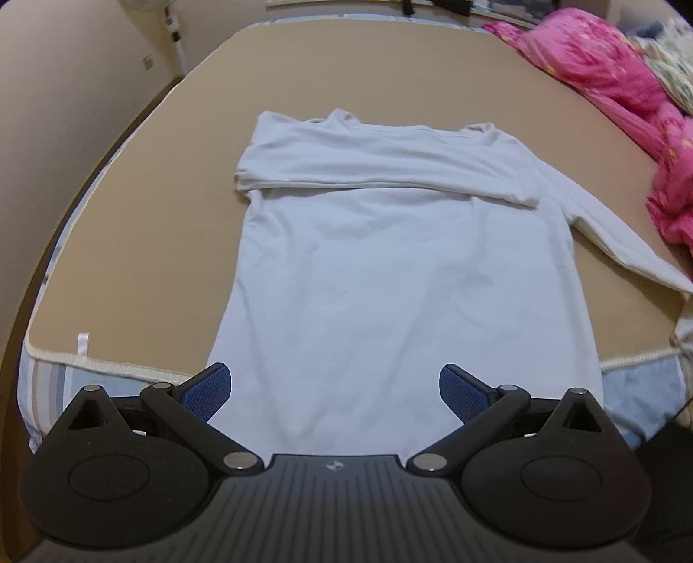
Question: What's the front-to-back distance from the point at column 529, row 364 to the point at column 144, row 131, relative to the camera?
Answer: Estimated 0.294 m.

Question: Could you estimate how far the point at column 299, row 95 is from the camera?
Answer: About 0.608 m.

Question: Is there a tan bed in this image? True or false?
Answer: True

